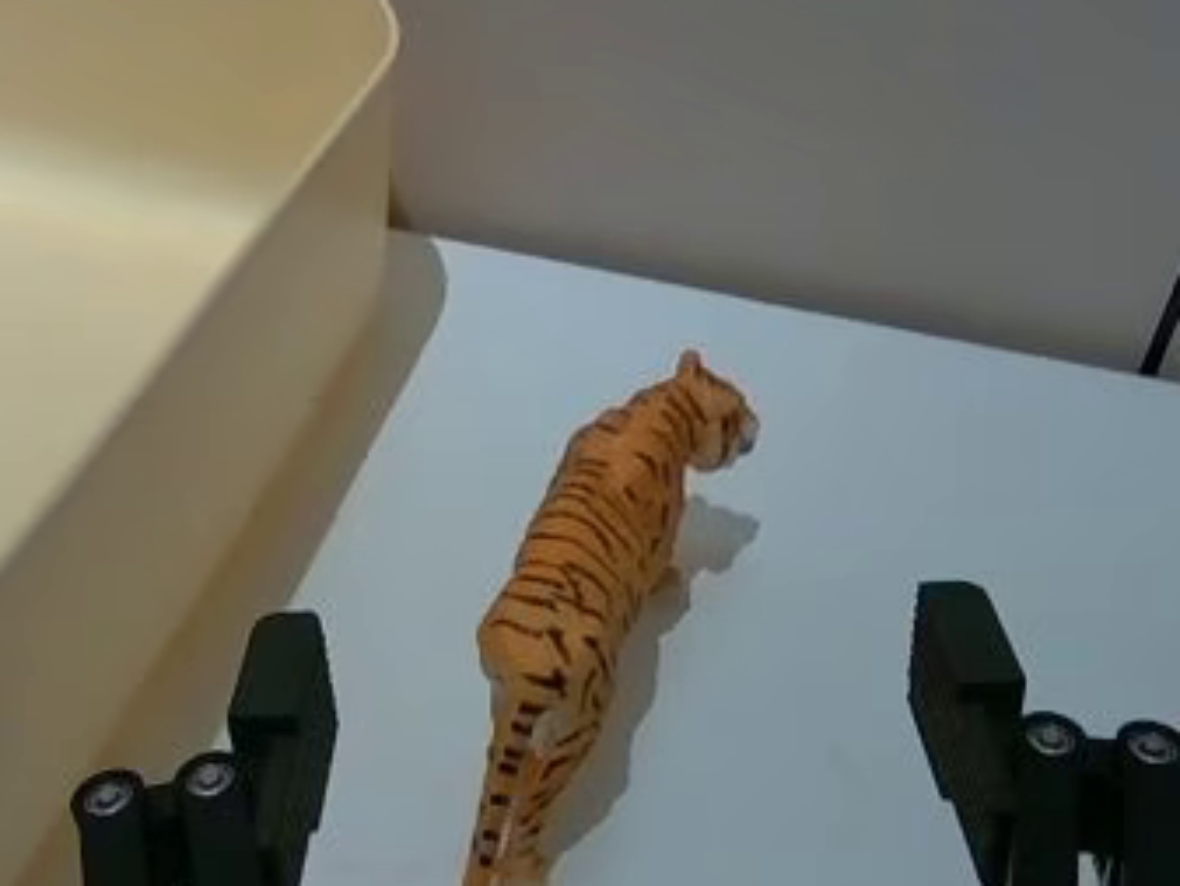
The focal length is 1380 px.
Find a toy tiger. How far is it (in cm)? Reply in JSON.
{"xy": [590, 576], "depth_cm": 23.7}
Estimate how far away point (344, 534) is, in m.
0.30
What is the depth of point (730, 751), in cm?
27.5
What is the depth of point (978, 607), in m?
0.17
